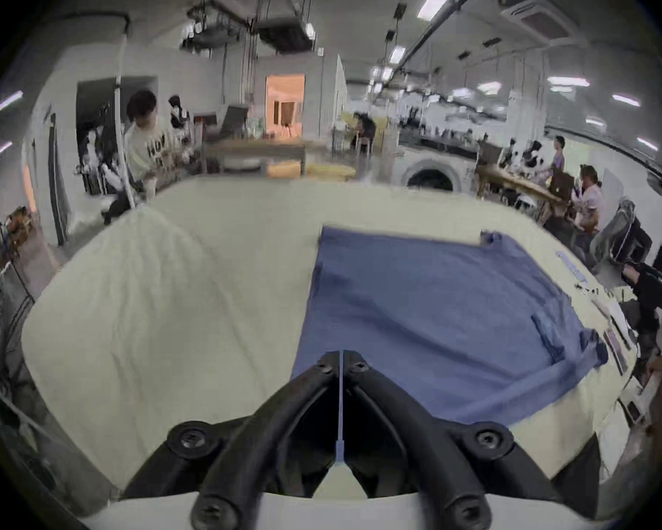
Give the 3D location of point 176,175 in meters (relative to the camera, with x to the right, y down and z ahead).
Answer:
(-1.058, -0.601, 1.100)

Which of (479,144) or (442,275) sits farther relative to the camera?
(479,144)

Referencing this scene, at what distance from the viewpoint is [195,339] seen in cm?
23.9

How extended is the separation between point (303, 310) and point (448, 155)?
1339 millimetres

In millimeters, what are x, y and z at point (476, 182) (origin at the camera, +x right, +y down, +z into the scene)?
(1037, -583, 1187)

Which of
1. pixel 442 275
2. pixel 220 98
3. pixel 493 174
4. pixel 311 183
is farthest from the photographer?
pixel 220 98

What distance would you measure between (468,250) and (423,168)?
94.6 cm

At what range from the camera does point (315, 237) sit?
0.464 m

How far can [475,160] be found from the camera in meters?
1.067

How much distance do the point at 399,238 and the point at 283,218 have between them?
0.300 m

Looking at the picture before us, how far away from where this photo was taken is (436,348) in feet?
0.834

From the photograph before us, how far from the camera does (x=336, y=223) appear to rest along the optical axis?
0.529 meters

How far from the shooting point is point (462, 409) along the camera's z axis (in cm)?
18.2

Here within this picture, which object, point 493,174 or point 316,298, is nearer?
point 316,298

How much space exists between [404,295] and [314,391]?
0.944 feet

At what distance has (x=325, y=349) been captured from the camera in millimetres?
251

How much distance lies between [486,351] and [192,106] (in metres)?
5.915

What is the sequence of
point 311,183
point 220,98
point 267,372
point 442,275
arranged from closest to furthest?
point 267,372 < point 442,275 < point 311,183 < point 220,98

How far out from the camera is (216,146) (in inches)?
36.07

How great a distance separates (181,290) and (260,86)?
660.1 centimetres

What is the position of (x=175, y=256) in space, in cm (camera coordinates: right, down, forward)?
(-32.9, -1.6, 36.8)

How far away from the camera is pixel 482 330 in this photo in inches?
10.82

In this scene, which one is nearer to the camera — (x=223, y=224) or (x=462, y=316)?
(x=462, y=316)
